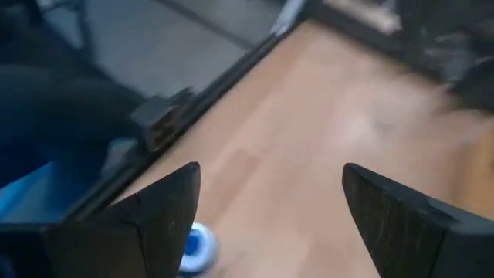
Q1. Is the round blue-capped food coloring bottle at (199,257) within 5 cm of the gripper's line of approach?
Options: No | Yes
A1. No

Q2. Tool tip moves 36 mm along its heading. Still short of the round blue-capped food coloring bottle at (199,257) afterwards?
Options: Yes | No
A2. No

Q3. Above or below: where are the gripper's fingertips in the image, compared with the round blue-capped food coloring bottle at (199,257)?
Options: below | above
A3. above

